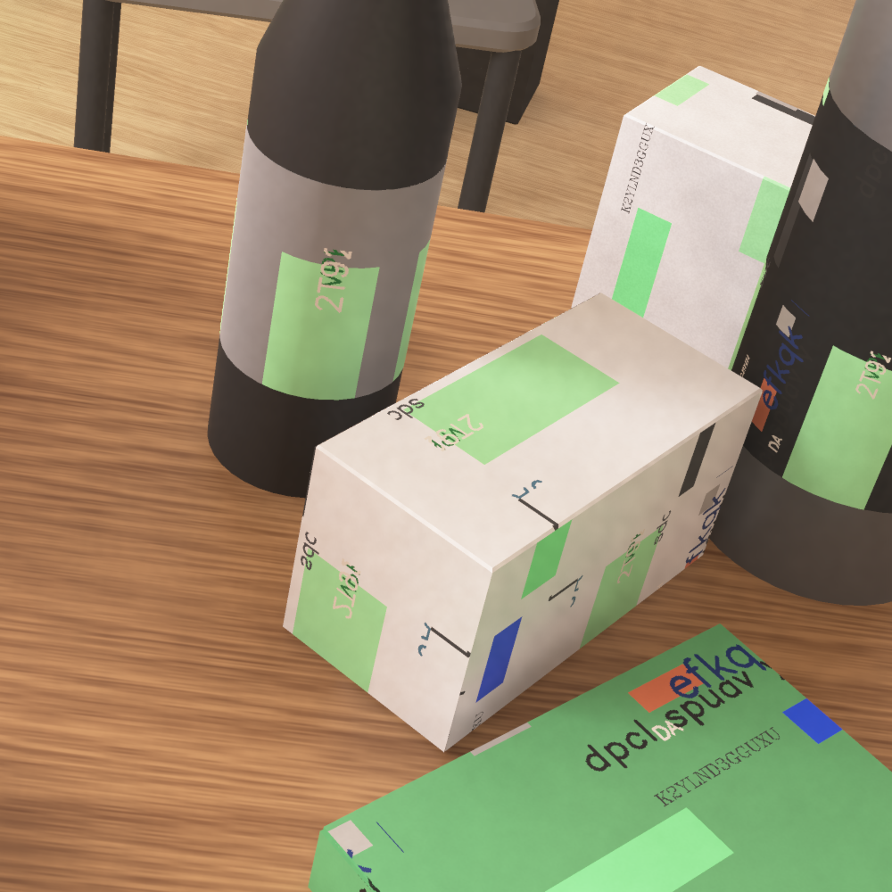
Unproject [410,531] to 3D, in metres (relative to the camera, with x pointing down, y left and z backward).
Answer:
(0.023, 0.009, -0.467)

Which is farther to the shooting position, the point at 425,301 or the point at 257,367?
the point at 425,301

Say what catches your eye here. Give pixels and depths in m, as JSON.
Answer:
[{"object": "box", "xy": [513, 512], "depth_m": 0.472}]

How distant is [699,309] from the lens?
0.657 meters

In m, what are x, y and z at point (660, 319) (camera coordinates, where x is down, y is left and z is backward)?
(-0.048, -0.081, -0.669)

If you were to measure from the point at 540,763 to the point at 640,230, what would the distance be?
10.02 inches

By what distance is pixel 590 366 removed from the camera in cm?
53.4

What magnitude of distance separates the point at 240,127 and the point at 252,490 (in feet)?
6.039

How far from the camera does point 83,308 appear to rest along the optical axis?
2.067ft

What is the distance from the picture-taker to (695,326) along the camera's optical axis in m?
0.662

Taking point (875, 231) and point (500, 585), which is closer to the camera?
point (500, 585)

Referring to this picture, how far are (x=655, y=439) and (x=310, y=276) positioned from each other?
0.365 feet

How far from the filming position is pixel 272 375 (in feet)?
1.781

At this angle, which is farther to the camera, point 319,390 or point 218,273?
point 218,273

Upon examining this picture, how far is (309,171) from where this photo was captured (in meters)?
0.499

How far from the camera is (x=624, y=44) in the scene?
2.783 m

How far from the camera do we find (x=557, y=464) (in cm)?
49.3

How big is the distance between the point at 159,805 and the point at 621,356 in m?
0.194
